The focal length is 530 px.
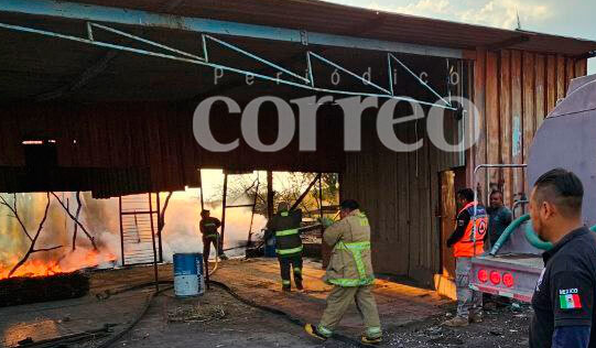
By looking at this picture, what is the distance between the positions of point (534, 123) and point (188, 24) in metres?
6.46

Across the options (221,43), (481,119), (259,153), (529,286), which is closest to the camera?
(529,286)

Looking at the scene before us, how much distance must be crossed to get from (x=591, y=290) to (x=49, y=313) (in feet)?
33.0

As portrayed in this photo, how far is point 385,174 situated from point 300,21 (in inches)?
221

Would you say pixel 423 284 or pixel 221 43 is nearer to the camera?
pixel 221 43

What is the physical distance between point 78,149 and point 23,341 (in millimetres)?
3951

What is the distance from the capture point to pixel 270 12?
6.31 metres

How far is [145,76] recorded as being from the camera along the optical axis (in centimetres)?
896

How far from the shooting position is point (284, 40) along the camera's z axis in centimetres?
699

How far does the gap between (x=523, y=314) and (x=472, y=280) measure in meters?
2.77

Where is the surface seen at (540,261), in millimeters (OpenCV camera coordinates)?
(2399, 838, 5201)

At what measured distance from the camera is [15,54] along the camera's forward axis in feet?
23.8

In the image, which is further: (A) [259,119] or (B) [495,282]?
(A) [259,119]

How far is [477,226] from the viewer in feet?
23.9

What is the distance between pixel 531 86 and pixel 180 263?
24.4 ft

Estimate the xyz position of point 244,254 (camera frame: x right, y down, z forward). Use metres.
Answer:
(-1.64, 2.47, 17.54)

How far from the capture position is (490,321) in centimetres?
775

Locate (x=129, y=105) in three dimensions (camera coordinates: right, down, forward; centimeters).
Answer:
(-345, -149, 1120)

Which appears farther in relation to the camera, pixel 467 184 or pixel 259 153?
pixel 259 153

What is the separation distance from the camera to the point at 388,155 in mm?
11406

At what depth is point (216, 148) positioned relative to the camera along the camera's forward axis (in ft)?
39.7

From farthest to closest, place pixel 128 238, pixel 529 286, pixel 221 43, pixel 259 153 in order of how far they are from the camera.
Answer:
pixel 128 238, pixel 259 153, pixel 221 43, pixel 529 286

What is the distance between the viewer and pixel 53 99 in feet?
34.2
